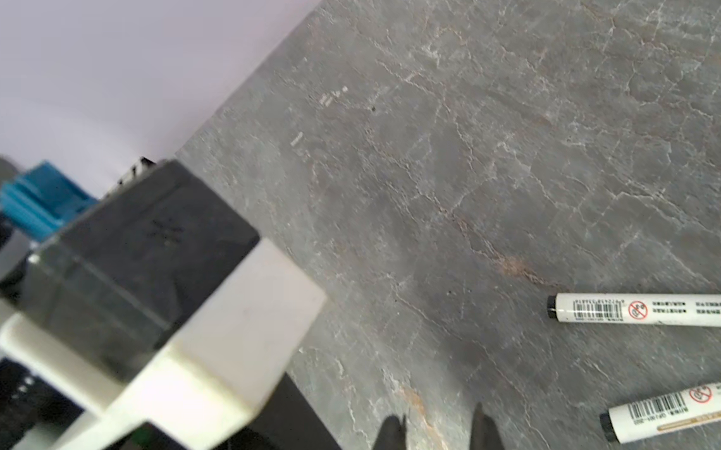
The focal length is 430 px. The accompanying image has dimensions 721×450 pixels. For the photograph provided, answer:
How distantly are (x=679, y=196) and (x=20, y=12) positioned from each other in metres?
0.627

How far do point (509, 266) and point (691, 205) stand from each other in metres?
0.105

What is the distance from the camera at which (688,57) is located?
225 mm

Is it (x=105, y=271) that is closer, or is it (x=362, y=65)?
(x=105, y=271)

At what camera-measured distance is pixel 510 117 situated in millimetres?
293

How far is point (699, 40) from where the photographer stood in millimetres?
224

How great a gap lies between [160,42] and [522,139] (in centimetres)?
46.1

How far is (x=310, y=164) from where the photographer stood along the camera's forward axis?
420 mm

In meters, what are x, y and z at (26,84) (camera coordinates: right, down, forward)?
(-0.372, -0.152, 0.550)

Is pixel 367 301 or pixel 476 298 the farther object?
pixel 367 301

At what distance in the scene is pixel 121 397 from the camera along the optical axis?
95 mm

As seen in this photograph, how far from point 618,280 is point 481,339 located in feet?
0.280

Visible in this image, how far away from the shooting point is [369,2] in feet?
1.509

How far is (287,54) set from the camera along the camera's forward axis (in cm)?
52.7

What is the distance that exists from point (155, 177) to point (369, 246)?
25.0 centimetres

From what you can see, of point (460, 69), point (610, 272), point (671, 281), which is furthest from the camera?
point (460, 69)

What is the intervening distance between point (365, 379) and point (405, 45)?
0.279 m

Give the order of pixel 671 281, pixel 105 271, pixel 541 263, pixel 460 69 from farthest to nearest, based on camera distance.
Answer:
1. pixel 460 69
2. pixel 541 263
3. pixel 671 281
4. pixel 105 271

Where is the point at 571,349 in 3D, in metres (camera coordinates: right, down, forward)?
(0.115, 0.064, 0.219)

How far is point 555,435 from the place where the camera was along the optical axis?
21.2 centimetres

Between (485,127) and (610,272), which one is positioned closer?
(610,272)

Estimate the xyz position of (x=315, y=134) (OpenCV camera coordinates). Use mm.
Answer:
(-41, -85, 433)

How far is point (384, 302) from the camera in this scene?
0.309 m
